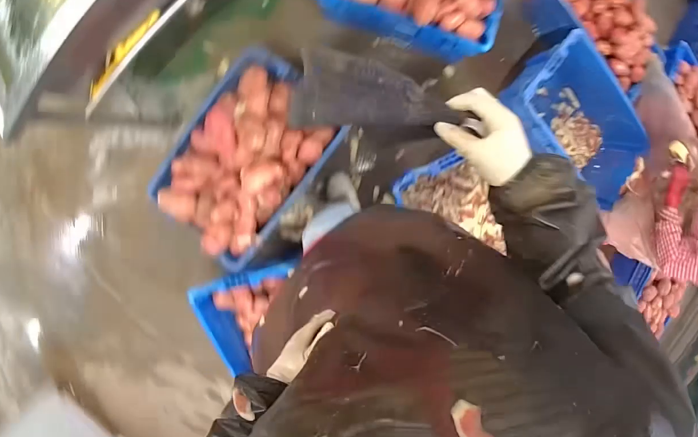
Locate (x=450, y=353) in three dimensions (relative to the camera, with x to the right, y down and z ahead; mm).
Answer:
(80, 109, 259)

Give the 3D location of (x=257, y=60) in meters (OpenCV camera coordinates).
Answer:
(-0.261, -0.438, 0.885)

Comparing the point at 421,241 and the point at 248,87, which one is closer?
the point at 421,241

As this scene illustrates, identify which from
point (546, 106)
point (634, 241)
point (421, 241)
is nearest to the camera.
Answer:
point (421, 241)

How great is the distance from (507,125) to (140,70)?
4.582 ft

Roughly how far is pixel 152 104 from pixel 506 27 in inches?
57.78

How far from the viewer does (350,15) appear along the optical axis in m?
0.988

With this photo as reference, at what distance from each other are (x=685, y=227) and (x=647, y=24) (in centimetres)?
81.1

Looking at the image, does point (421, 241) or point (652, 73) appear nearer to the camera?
point (421, 241)

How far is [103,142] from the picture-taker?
3.935 ft

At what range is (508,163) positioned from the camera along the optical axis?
33.3 cm

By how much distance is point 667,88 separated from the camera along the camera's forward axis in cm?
88.0

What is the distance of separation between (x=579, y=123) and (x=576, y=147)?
11.9cm

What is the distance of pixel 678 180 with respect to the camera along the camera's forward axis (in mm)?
749

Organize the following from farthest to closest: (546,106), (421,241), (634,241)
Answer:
(546,106)
(634,241)
(421,241)

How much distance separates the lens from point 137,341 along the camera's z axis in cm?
143.0

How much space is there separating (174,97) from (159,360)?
118.5cm

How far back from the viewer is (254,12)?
112.1cm

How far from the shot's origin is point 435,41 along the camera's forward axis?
3.174 feet

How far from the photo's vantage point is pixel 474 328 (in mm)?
285

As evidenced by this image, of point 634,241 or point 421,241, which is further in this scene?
point 634,241

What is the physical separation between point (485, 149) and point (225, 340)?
3.523ft

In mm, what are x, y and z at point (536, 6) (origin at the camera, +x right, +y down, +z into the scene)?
(775, -863, 1094)
